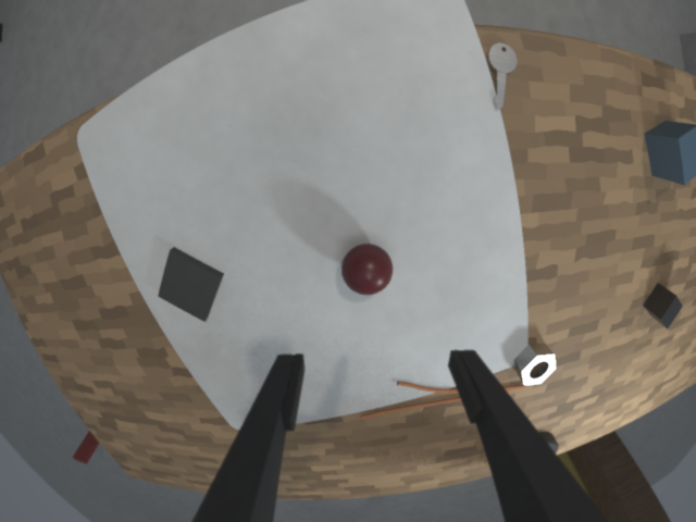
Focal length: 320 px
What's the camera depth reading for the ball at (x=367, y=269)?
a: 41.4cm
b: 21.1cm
b
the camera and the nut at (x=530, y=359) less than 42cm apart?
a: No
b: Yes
b
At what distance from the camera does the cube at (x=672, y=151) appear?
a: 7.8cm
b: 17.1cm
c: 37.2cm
b
